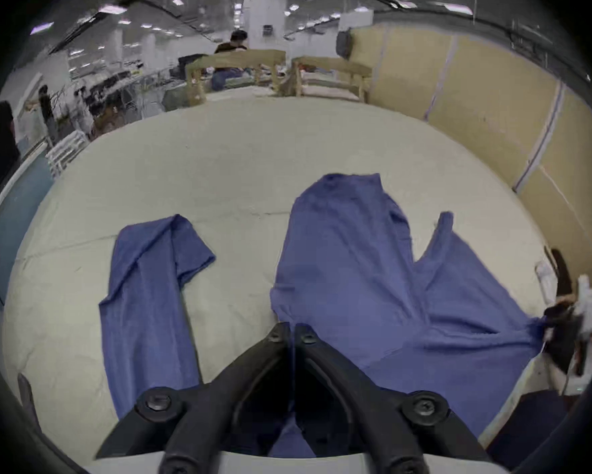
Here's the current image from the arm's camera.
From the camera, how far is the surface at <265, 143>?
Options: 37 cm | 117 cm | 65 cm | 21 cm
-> 37 cm
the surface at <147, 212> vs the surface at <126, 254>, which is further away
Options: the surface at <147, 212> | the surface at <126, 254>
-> the surface at <147, 212>
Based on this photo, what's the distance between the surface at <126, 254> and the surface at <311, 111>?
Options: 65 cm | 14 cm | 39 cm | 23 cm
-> 65 cm
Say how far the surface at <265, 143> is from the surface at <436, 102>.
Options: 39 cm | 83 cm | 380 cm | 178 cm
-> 178 cm
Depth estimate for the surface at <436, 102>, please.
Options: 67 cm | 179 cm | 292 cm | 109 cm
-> 109 cm
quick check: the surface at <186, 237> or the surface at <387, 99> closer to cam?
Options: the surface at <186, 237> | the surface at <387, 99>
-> the surface at <186, 237>
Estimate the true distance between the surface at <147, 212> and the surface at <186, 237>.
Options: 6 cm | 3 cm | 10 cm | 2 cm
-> 10 cm
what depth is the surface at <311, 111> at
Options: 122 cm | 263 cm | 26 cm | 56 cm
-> 56 cm
